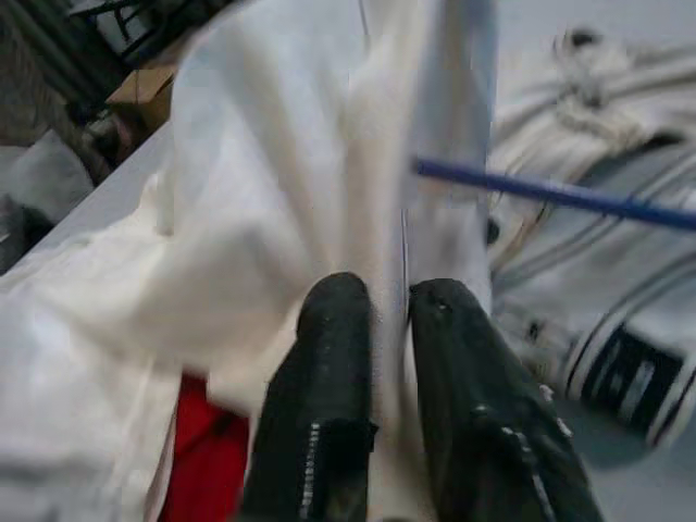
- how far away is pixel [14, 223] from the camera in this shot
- 981 millimetres
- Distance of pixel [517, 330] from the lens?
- 183 millimetres
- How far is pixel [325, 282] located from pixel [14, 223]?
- 1168 millimetres
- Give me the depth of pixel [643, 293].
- 169 millimetres
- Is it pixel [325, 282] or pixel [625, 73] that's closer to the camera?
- Pixel [325, 282]
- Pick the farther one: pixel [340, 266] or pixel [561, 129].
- Pixel [561, 129]
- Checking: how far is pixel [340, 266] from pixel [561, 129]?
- 171 millimetres
